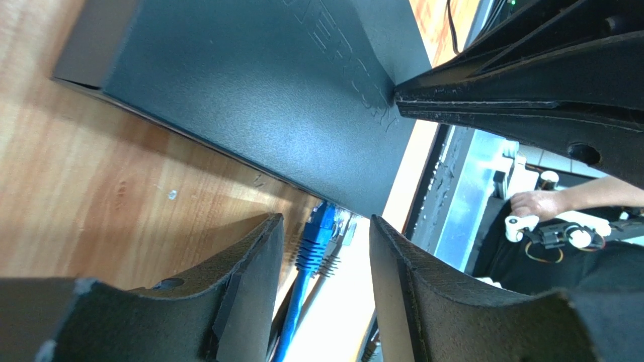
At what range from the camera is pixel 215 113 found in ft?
0.278

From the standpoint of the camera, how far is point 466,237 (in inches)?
26.66

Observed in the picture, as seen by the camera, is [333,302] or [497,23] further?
[497,23]

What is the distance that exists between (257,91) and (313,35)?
31 millimetres

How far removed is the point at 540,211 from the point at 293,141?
0.963m

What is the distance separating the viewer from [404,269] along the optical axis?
87 mm

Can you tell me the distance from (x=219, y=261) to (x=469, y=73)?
12.3cm

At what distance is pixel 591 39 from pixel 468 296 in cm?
11.4

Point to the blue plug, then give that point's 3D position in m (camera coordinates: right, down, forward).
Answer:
(318, 237), at (-0.004, 0.027, 0.165)

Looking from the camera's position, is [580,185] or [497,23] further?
[580,185]

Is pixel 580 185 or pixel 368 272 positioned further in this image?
pixel 580 185

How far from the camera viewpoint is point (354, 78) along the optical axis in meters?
0.134

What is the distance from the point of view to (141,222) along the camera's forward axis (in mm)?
99

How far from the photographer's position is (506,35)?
14.2 centimetres

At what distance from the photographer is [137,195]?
9.6 centimetres

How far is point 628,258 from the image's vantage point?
76.1 cm

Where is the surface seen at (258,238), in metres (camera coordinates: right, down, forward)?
(-0.023, 0.018, 0.112)

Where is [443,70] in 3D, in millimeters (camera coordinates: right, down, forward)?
(54, -52, 149)
